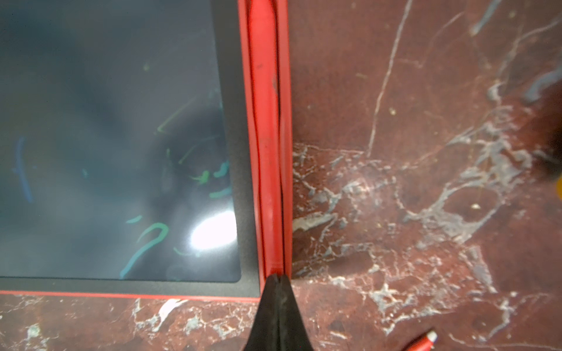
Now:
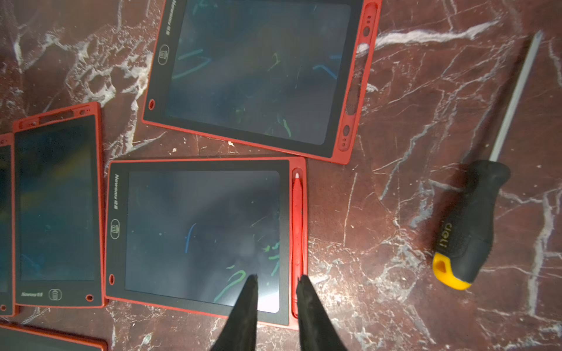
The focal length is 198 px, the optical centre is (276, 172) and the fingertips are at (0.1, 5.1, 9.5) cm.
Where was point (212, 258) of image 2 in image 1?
[92, 209]
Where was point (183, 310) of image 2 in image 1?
[74, 294]
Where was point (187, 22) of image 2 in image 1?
out of view
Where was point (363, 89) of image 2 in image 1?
out of view
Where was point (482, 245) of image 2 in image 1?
out of view
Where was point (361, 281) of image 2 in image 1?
[394, 218]
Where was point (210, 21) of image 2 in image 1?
out of view
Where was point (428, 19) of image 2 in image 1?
out of view
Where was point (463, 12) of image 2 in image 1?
out of view
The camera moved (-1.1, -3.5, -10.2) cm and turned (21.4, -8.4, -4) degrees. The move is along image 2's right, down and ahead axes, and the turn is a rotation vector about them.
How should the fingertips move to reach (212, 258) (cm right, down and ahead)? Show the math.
Same point in image 1: (92, 209)
Lens distortion: small
With the camera's turn undone = (92, 209) rotated by (-21.4, 8.4, 4) degrees = (116, 272)
Shift in x = 116 - 212 = -96 px
Pixels from centre = 116 - 276 = -160 px
Depth = (focal length * move right - pixels from centre * move ahead) / shift = (198 * (-1.1) - (-160) * (-10.2)) / (-96) = (-217.8 - 1632) / (-96) = -1849.8 / (-96) = 19.3 cm
Right of the camera ~ -6.3 cm
Down from the camera ~ 7.8 cm
From the fingertips = (right, down, depth) - fingertips = (-6.3, 7.8, 19.3) - (0.1, 5.1, 9.5) = (-6.4, 2.7, 9.8) cm
If I closed now, would that point be between the fingertips? no
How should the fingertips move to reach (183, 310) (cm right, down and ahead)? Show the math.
Same point in image 1: (74, 294)
Lens distortion: small
With the camera's turn undone = (74, 294) rotated by (-21.4, 8.4, 4) degrees = (60, 379)
Shift in x = 60 - 183 = -123 px
Pixels from centre = 60 - 276 = -216 px
Depth = (focal length * move right - pixels from centre * move ahead) / shift = (198 * (-1.1) - (-216) * (-10.2)) / (-123) = (-217.8 - 2203.2) / (-123) = -2421 / (-123) = 19.7 cm
Right of the camera ~ -9.3 cm
Down from the camera ~ 12.8 cm
From the fingertips = (right, down, depth) - fingertips = (-9.3, 12.8, 19.7) - (0.1, 5.1, 9.5) = (-9.4, 7.7, 10.2) cm
If I closed now, would that point be between the fingertips? no
